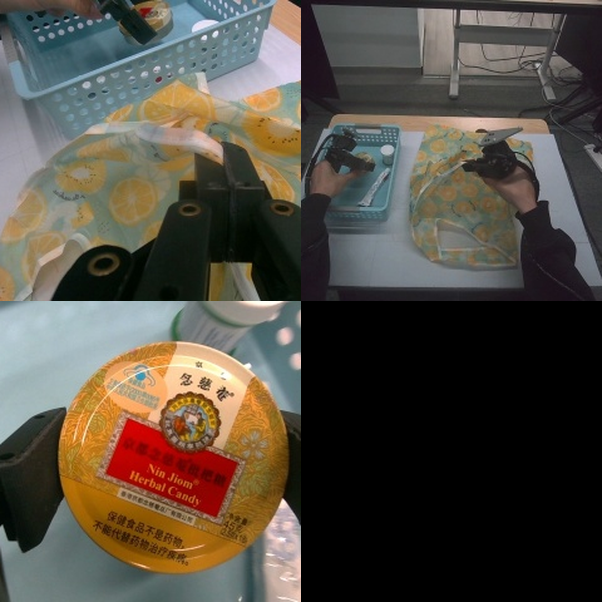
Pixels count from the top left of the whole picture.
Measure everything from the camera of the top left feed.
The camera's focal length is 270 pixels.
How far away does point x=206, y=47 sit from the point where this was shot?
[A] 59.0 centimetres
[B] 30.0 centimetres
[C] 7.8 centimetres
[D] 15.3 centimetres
[B]
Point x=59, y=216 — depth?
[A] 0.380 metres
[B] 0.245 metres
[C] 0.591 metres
[B]
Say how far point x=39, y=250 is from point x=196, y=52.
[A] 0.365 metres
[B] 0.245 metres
[B]
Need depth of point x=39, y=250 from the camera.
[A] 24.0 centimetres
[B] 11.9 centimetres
[A]
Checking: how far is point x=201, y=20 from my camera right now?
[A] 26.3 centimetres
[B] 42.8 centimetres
[B]
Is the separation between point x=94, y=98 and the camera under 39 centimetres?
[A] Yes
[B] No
[A]
